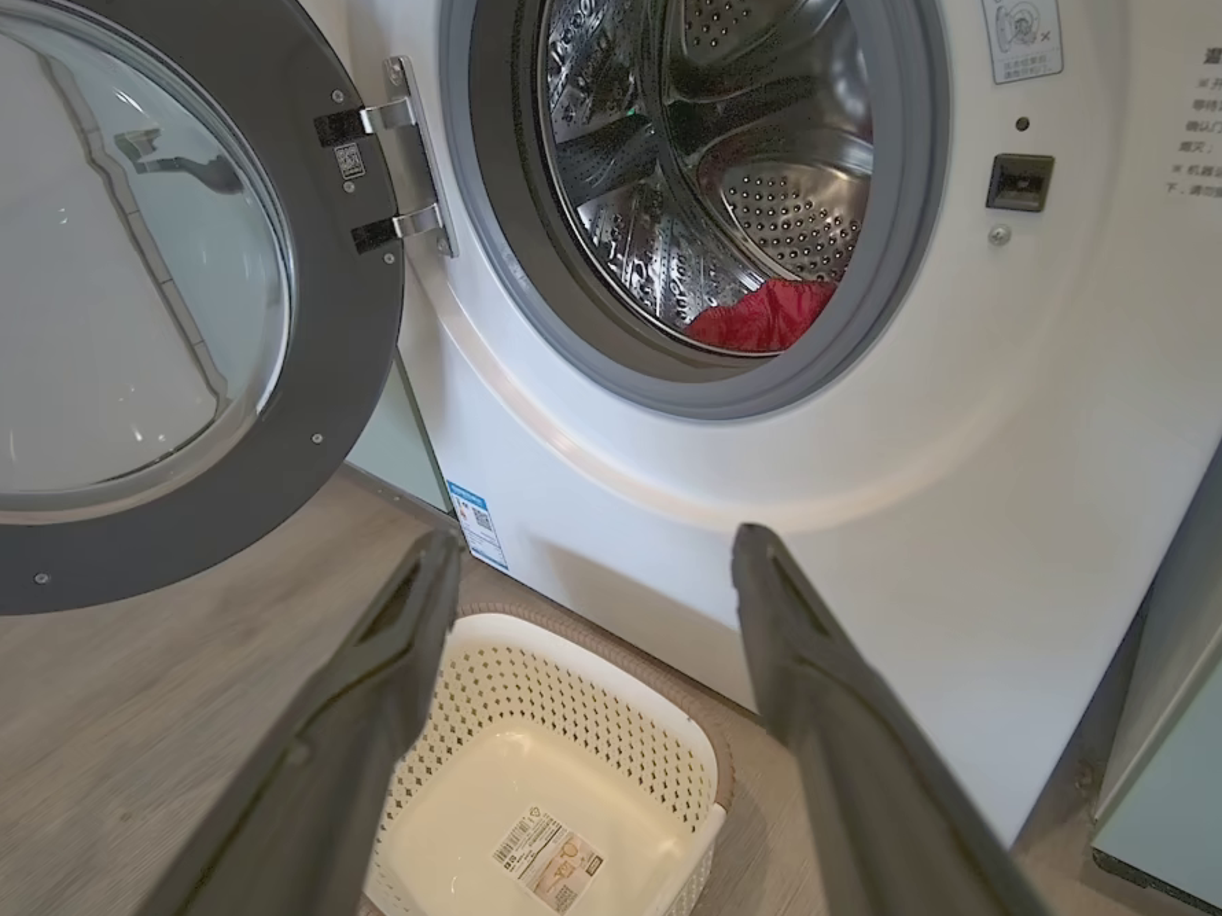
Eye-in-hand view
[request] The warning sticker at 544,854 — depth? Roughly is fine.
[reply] The warning sticker at 544,854 sits about 54 cm away.
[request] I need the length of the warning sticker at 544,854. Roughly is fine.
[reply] It's 8 cm long.
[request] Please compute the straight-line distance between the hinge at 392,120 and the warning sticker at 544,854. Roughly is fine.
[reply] Approximately 57 cm.
